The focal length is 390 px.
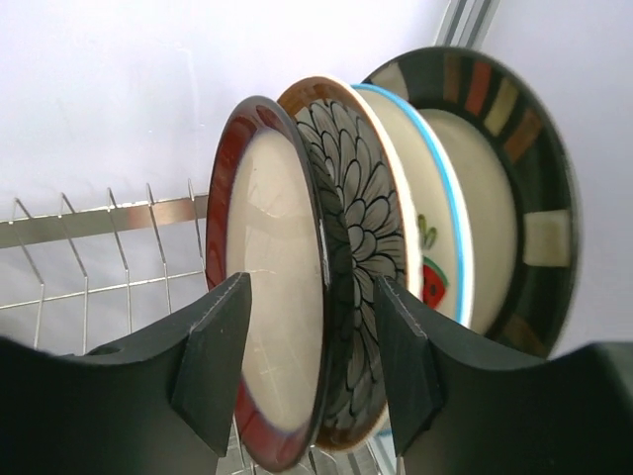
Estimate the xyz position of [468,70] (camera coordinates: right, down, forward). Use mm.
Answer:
(76, -84, 195)

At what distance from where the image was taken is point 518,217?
0.180 m

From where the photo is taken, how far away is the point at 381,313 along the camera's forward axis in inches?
5.32

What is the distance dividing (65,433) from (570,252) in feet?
0.552

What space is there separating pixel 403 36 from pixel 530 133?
0.765 ft

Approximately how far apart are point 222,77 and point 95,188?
0.153m

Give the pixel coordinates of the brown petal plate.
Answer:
(361,219)

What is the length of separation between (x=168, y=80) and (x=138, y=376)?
0.991 ft

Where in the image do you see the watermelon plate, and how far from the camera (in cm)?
[430, 248], 18.1 cm

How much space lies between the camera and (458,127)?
0.211 m

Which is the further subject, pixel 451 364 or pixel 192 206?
pixel 192 206

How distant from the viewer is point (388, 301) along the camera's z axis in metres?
0.121

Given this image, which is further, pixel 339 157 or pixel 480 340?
pixel 339 157

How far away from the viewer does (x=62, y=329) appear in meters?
0.475

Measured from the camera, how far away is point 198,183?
0.388m

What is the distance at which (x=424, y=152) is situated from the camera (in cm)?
17.1

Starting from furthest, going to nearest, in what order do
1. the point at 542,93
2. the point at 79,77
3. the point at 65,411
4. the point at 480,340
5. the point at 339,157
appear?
the point at 542,93
the point at 79,77
the point at 339,157
the point at 480,340
the point at 65,411

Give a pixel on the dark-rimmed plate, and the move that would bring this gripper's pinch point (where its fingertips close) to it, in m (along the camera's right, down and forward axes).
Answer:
(504, 178), offset (0.093, -0.046, 0.038)

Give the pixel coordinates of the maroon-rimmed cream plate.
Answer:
[268,248]

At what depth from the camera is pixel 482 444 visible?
2.29 inches

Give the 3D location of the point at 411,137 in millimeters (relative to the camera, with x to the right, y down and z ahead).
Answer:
(43, -46, 177)
